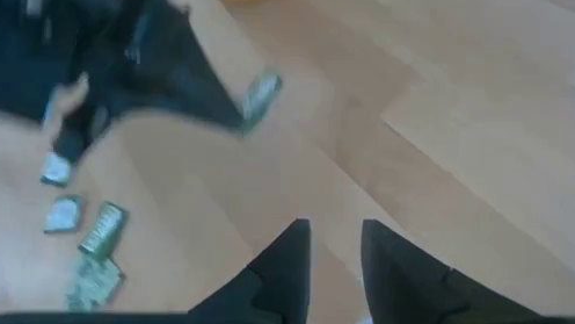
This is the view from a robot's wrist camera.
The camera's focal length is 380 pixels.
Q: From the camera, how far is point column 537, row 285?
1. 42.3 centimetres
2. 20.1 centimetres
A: 2. 20.1 centimetres
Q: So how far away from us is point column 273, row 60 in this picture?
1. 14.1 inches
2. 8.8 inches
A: 1. 14.1 inches
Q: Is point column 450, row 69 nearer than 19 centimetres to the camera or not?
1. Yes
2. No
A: 2. No
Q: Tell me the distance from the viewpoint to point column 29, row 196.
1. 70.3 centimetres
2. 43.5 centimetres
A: 2. 43.5 centimetres
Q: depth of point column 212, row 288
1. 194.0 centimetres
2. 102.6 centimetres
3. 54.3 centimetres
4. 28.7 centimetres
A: 4. 28.7 centimetres
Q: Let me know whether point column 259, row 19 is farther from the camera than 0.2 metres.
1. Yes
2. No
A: 1. Yes
